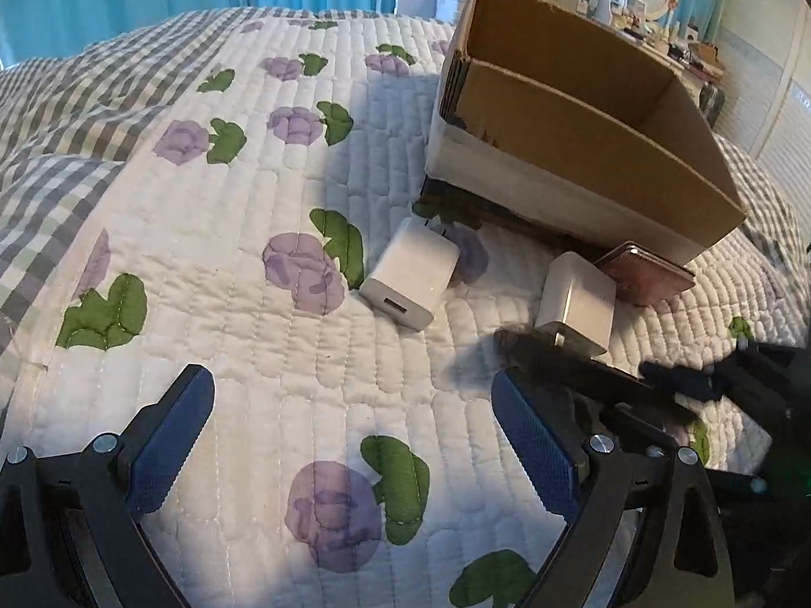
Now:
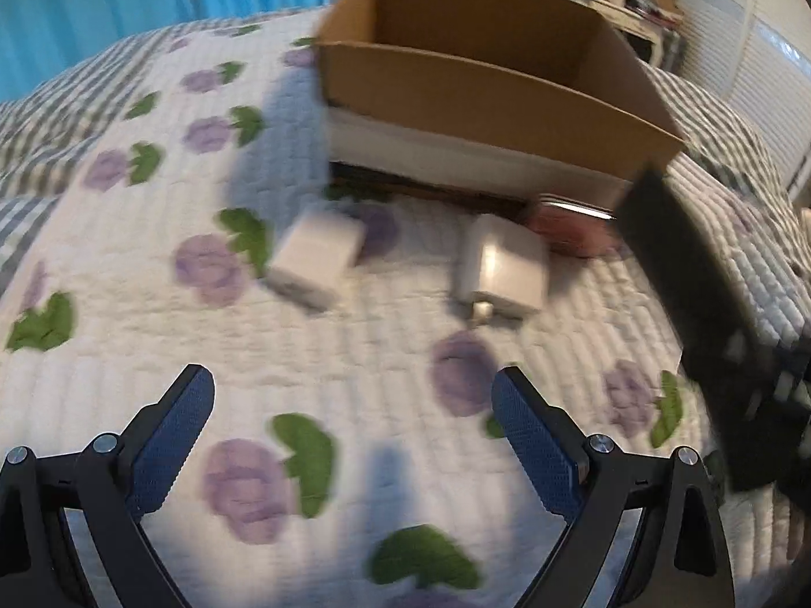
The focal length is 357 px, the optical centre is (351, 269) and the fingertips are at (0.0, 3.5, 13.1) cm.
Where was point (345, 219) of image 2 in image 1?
[441, 239]
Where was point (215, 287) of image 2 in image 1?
[309, 292]
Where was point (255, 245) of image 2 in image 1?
[348, 253]
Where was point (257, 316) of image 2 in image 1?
[352, 329]
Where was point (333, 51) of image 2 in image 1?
[473, 70]
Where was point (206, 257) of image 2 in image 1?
[298, 258]
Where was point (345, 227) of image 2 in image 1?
[442, 247]
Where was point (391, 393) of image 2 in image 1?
[476, 421]
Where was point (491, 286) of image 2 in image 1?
[569, 321]
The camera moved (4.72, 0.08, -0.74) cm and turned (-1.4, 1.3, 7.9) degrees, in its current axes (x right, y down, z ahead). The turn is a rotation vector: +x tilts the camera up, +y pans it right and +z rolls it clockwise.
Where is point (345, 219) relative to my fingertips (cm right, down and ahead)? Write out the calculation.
Match in image 1: (441, 239)
Lens distortion: small
With the camera's turn undone = (441, 239) rotated by (1.4, -1.3, -7.9) degrees = (427, 219)
Disparity in x = 427 - 345 = 82 px
Pixels from centre = 427 - 351 = 76 px
Depth = (focal length * move right - pixels from centre * move ahead) / disparity = (357 * 4.72 - 76 * (-0.74)) / 82 = (1685.04 - (-56.24)) / 82 = 1741.28 / 82 = 21.2 cm
Right of the camera = (x - centre x) * depth / focal length = (345 - 351) * 21.2 / 357 = -0.4 cm
Down from the camera = (y - centre y) * depth / focal length = (219 - 269) * 21.2 / 357 = -3.0 cm
From the fingertips = (right, down, depth) - fingertips = (-0.4, -3.0, 21.2) - (0.0, 3.5, 13.1) = (-0.4, -6.5, 8.1) cm
Between the fingers? no
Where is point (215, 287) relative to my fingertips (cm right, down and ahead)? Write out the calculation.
Match in image 1: (309, 292)
Lens distortion: too large to triangulate
Estimated depth ~ 17.4 cm
Right of the camera ~ -7.0 cm
Down from the camera ~ 0.9 cm
From the fingertips = (right, down, depth) - fingertips = (-7.0, 0.9, 17.4) - (0.0, 3.5, 13.1) = (-7.0, -2.6, 4.3) cm
Between the fingers? no
